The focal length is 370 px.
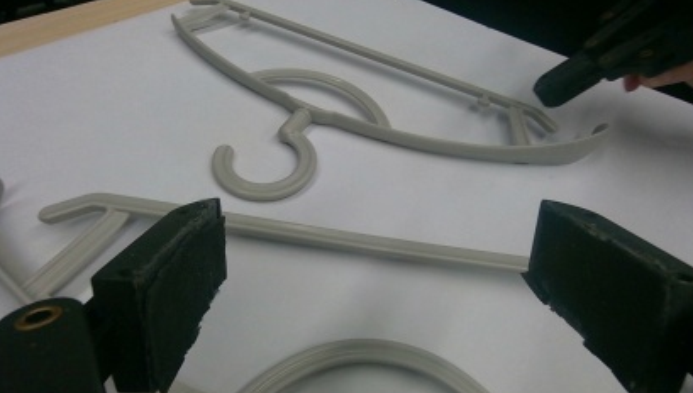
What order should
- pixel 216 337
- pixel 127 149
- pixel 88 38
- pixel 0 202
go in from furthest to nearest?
pixel 88 38
pixel 127 149
pixel 0 202
pixel 216 337

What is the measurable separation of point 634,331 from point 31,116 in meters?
0.328

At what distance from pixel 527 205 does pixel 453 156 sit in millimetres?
61

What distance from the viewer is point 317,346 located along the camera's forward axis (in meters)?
0.170

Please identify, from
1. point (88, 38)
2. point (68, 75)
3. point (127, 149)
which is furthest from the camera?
point (88, 38)

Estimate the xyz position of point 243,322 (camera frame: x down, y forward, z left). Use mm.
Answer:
(60, 174, 49)

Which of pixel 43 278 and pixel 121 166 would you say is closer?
pixel 43 278

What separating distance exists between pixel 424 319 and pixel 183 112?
215mm

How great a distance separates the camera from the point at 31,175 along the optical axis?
0.213 metres

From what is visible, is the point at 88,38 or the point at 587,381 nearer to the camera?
the point at 587,381

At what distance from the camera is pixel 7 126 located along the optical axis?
0.236 metres

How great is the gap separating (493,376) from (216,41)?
13.21 inches

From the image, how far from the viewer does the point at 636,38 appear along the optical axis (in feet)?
0.796

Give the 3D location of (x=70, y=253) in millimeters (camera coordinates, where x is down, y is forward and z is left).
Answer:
(28, 181, 137)

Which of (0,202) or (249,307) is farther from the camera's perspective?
(0,202)

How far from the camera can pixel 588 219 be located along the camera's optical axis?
8.3 cm

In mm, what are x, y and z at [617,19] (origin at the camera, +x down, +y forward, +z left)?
(-125, 258, -191)

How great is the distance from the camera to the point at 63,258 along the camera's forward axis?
0.585 ft

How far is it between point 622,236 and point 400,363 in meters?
0.121

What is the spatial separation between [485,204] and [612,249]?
0.176 metres

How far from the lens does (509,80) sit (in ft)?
1.156

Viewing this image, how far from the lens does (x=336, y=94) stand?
0.304 m

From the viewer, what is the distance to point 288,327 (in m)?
0.175
